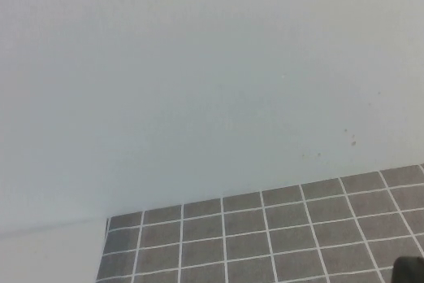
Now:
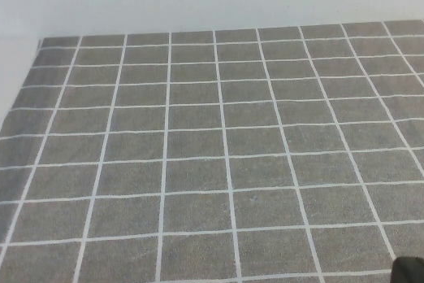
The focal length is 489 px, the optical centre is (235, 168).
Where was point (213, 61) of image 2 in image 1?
[263, 228]
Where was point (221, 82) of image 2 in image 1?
[274, 254]
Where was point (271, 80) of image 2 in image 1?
[321, 248]
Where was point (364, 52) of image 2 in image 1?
[406, 204]
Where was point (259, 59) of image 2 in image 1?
[306, 223]
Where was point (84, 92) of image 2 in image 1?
[151, 279]
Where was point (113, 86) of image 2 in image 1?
[176, 269]
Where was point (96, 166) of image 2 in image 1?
out of view
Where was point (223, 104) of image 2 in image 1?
[279, 282]
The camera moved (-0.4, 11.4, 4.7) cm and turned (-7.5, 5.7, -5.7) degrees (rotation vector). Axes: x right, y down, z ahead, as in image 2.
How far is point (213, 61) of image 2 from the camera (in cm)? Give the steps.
Match in image 1: (263, 228)
Lens distortion: small
Corrected for the turn = (263, 228) rotated by (7.5, -5.7, 5.7) degrees = (211, 164)
Parallax in y = 164 - 61 = 103 px
Pixels from centre = 164 - 168 = -4 px
Depth = (focal length * move down - pixels from centre * move ahead) / parallax = (489 * 11.4 - (-4) * 4.7) / 103 = (5574.6 - (-18.8)) / 103 = 5593.4 / 103 = 54.3 cm
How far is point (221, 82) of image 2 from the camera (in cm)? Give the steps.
Match in image 1: (274, 254)
Lens distortion: small
Corrected for the turn = (274, 254) rotated by (7.5, -5.7, 5.7) degrees = (220, 190)
Parallax in y = 190 - 82 = 108 px
Pixels from centre = 190 - 168 = 22 px
Depth = (focal length * move down - pixels from centre * move ahead) / parallax = (489 * 11.4 - 22 * 4.7) / 108 = (5574.6 - 103.4) / 108 = 5471.2 / 108 = 50.7 cm
